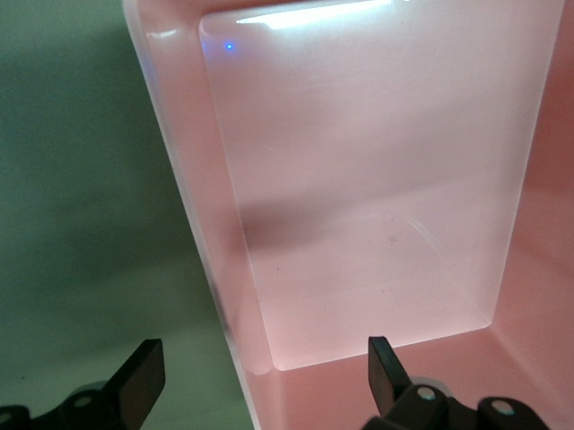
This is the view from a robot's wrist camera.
What move in the plane perpendicular to the gripper's axis makes the tool tip face the pink tray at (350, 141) head-on? Measure in inches.
=> right: 2.0 inches, up: 4.0 inches
